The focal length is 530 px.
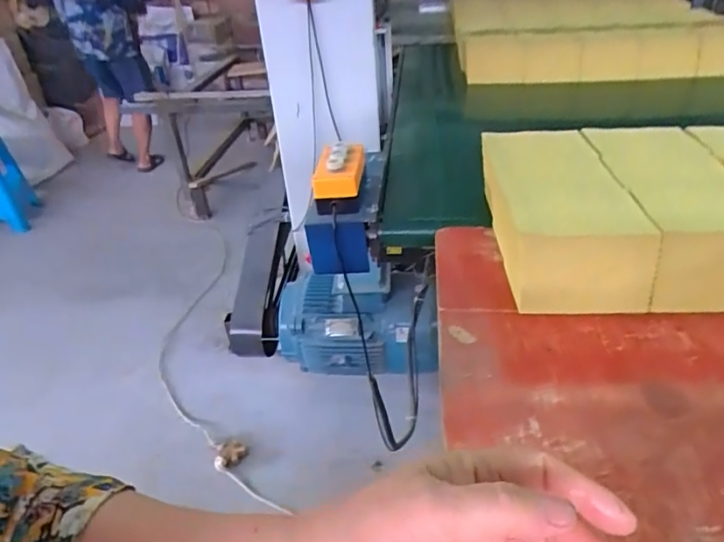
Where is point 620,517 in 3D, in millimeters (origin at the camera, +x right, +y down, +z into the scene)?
(117, 112, 240)

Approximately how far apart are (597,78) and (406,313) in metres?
0.919

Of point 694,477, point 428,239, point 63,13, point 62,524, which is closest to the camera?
point 62,524

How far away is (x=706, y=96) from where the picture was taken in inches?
61.44

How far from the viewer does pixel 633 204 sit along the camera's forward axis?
667 millimetres

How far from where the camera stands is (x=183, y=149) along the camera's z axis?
2499 millimetres

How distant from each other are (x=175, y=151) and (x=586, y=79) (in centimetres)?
182.0

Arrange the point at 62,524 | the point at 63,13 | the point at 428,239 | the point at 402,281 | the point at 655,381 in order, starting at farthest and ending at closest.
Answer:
the point at 63,13
the point at 402,281
the point at 428,239
the point at 655,381
the point at 62,524

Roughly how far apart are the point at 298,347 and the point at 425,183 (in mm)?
633

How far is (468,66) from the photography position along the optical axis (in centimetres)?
173.8

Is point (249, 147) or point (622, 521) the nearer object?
point (622, 521)

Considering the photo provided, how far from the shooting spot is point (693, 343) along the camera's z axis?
24.41 inches

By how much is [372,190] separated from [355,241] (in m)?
0.130

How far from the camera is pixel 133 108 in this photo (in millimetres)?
2324

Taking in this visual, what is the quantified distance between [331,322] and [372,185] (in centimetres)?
59.0

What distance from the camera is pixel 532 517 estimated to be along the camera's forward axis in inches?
8.51

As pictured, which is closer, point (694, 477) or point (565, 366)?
point (694, 477)

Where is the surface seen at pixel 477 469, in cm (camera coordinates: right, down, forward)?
(5.4, 9.3, 24.9)

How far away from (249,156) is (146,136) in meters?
0.519

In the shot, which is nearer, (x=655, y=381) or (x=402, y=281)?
(x=655, y=381)

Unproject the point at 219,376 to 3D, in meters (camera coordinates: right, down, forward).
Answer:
(-0.486, 0.360, 1.829)

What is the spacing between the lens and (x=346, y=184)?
86.4 centimetres

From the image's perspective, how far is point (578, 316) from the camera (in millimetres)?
672
